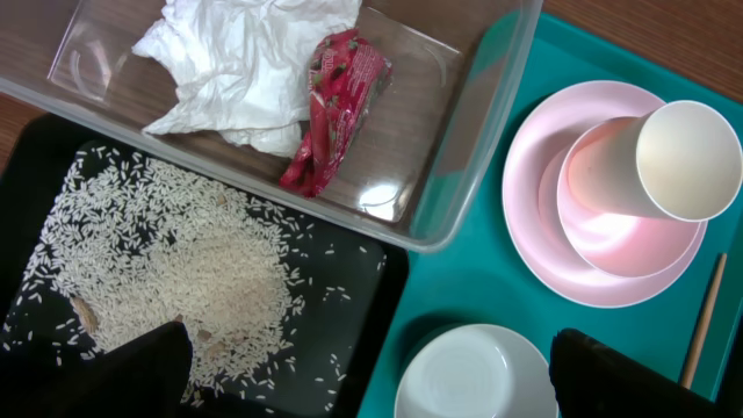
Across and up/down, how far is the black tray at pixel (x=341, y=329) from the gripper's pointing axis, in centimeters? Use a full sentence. It's 2.4 cm left and 14.5 cm down in the gripper's frame.
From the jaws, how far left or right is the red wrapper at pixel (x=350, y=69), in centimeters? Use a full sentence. The TCP must translate sideways to align with the red wrapper at pixel (x=350, y=69), by 1.5 cm left.
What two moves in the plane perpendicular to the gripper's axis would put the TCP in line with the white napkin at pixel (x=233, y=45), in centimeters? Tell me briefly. The gripper should go 9.6 cm left and 6.0 cm up.
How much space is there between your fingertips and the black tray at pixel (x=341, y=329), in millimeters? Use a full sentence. The black tray at pixel (x=341, y=329) is located 215 mm from the end effector's fingertips.
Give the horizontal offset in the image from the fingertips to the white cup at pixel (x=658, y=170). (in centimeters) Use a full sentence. The sideways correction needed to align the end effector with the white cup at pixel (x=658, y=170) is 20.2 cm right.
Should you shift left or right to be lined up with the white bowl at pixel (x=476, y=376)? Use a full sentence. Relative to my fingers, the white bowl at pixel (x=476, y=376) is on my right.
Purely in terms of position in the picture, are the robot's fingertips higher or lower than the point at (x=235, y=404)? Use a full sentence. The robot's fingertips are higher in the picture.
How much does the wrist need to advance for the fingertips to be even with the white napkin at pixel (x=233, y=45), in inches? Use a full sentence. The gripper's remaining advance to be level with the white napkin at pixel (x=233, y=45) is 8.4 in.
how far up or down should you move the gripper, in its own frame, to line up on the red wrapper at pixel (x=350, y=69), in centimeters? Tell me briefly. It's 4.5 cm up in the gripper's frame.
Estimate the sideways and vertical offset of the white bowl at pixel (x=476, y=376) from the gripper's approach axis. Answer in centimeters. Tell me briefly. Go 8.6 cm right and 18.7 cm down.
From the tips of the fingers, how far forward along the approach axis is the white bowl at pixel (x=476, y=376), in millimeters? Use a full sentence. The approach depth from the fingertips to the white bowl at pixel (x=476, y=376) is about 146 mm.
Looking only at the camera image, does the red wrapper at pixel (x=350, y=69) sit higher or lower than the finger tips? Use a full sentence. In the camera image, the red wrapper at pixel (x=350, y=69) appears higher than the finger tips.
